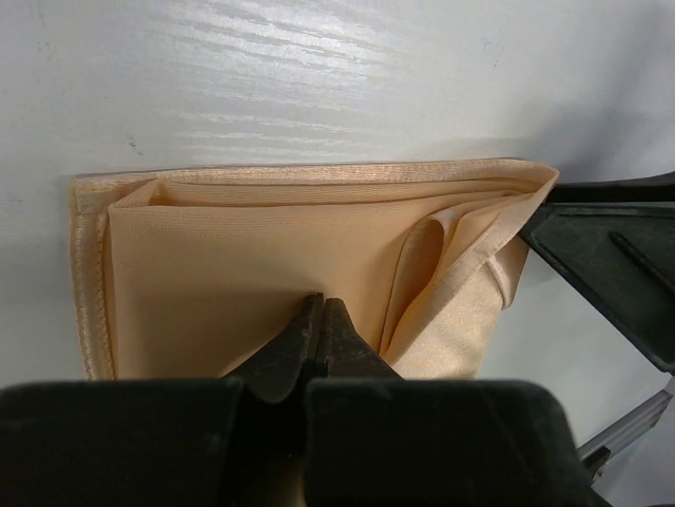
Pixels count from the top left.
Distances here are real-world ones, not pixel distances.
### what is distance between the spot at pixel column 248, row 209 and the spot at pixel column 237, row 111
No need to be exact. Reply in plain English.
Straight-line distance, the spot at pixel column 248, row 209 to the spot at pixel column 237, row 111: 3 cm.

### Given the spot at pixel column 431, row 216 and the spot at pixel column 248, row 209, return the one farther from the camera. Reply in plain English.
As for the spot at pixel column 431, row 216 and the spot at pixel column 248, row 209, the farther away is the spot at pixel column 431, row 216.

### Compute the depth of the spot at pixel column 72, row 448 in camera coordinates. No need to be exact. Reply in plain English.
The spot at pixel column 72, row 448 is at a depth of 3 cm.

### What's the z-distance of the spot at pixel column 237, row 111 from the camera? No need to be exact. Reply in plain English.
The range from the camera to the spot at pixel column 237, row 111 is 11 cm.

### Order the spot at pixel column 635, row 323 and the spot at pixel column 21, row 185 by distance to the camera: which is closest? Reply in plain English.
Comparing the spot at pixel column 635, row 323 with the spot at pixel column 21, row 185, the nearer to the camera is the spot at pixel column 21, row 185.

### Could you check if the spot at pixel column 73, row 263 is closer to the camera than 6 cm?
no

